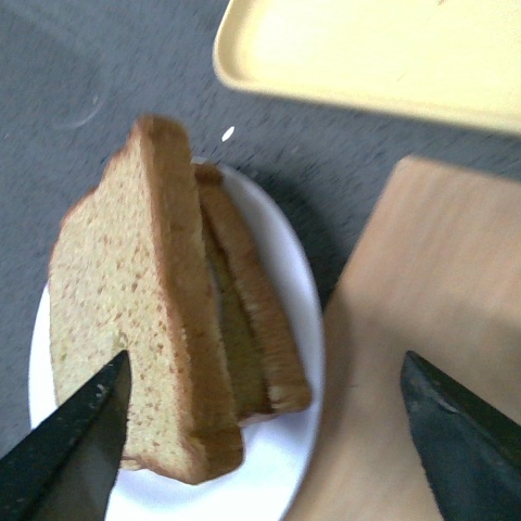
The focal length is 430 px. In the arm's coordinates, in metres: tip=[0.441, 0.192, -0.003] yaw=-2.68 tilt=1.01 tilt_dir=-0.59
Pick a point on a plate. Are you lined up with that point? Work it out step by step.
Plate: pixel (293, 299)
Where the gripper would land if lowered straight down: (365, 377)
Gap right in the picture ≈ -0.017 m
Gap up in the picture ≈ 0.026 m
Picture right, in the arm's axes = (cos(yaw), sin(yaw)) = (cos(-2.68), sin(-2.68)) = (-0.895, -0.445)
Picture up, in the arm's axes = (-sin(yaw), cos(yaw)) = (0.445, -0.895)
Move = gap right * picture right + gap up * picture up = -0.017 * (-0.895, -0.445) + 0.026 * (0.445, -0.895) = (0.027, -0.016) m
New position = tip + move = (0.441, 0.192) + (0.027, -0.016) = (0.468, 0.176) m
Distance to move = sqrt(0.027^2 + (-0.016)^2) = 0.031 m
Lined up (within 0.02 m)? 0.031 >= 0.02, so no
